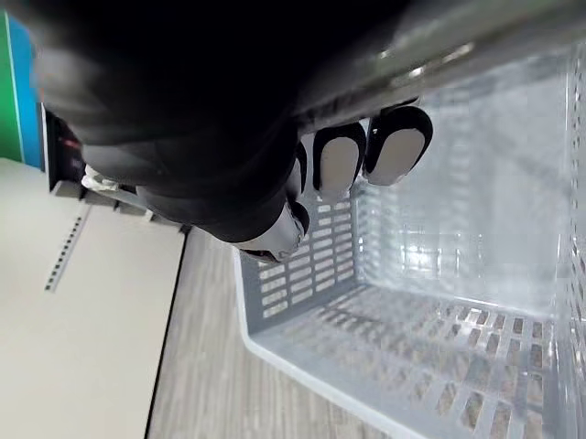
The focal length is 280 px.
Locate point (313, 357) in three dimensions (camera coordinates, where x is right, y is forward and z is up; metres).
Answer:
(0.023, 0.238, -0.111)

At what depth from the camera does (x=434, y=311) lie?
27.5cm

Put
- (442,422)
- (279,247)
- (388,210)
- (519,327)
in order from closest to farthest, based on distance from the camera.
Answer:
(279,247) < (442,422) < (519,327) < (388,210)

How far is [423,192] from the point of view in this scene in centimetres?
29.1

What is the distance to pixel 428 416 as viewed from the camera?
0.562 ft

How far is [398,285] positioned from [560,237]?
14.6 cm

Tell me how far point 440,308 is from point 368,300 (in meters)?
0.073

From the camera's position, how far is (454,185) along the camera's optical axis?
272 millimetres

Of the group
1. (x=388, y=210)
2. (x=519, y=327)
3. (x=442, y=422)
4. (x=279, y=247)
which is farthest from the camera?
(x=388, y=210)

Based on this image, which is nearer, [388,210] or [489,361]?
[489,361]

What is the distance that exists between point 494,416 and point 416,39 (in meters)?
0.213

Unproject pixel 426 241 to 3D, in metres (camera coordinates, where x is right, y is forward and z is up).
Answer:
(0.149, 0.295, -0.015)

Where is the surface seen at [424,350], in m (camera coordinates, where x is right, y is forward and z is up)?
(0.117, 0.235, -0.104)

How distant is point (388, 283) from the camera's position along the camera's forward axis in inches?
12.88

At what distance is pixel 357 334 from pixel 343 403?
87 mm

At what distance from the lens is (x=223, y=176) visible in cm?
6.2

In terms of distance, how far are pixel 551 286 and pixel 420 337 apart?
0.370 ft

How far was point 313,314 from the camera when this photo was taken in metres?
0.306

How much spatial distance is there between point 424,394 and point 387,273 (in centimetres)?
15.4

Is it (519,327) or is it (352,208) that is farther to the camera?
(352,208)

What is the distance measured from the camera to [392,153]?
100 mm

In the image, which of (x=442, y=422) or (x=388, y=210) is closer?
(x=442, y=422)

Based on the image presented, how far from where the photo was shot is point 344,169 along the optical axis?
0.104 meters
